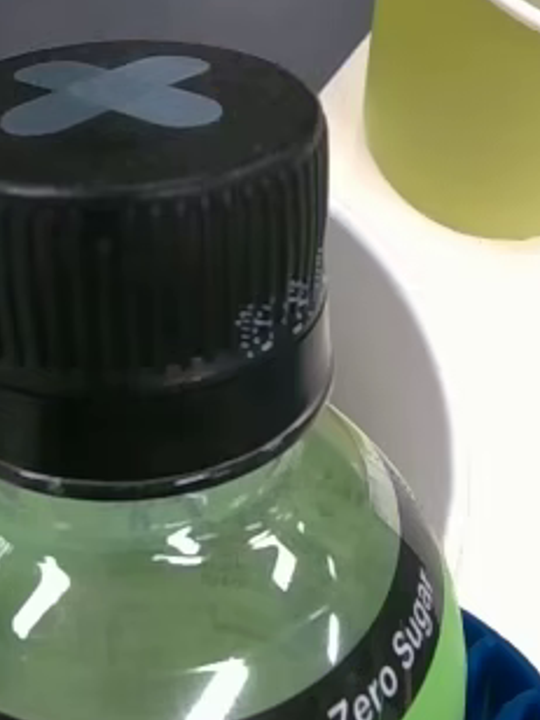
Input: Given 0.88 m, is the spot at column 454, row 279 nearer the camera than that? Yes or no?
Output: Yes
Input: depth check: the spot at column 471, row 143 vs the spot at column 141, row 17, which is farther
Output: The spot at column 141, row 17
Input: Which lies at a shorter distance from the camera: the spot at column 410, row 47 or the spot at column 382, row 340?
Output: The spot at column 382, row 340
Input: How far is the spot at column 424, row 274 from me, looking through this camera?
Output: 0.531 m
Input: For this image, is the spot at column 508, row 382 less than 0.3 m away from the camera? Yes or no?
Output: No
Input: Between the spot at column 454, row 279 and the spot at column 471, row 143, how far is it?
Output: 0.118 m
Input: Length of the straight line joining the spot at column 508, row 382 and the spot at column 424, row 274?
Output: 0.074 m
